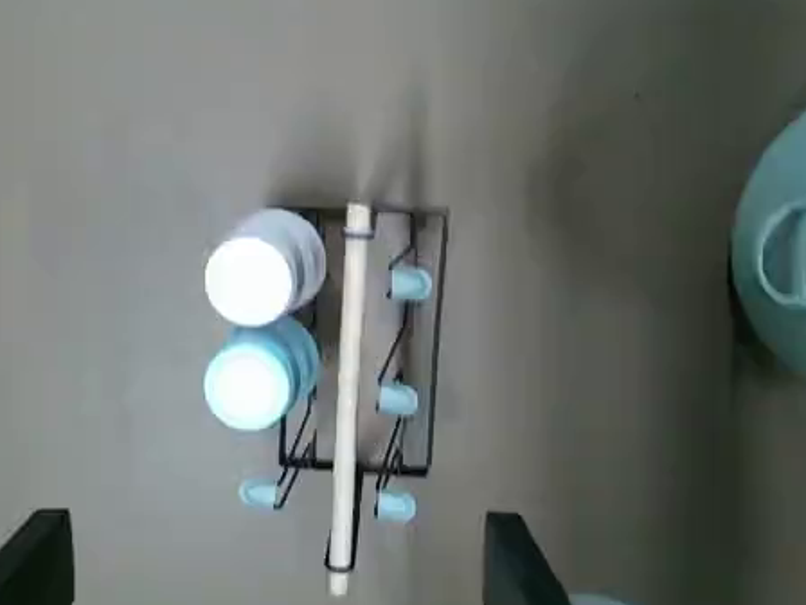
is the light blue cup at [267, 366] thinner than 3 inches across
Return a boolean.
true

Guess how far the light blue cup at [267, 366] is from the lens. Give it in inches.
Depth: 17.2 inches.

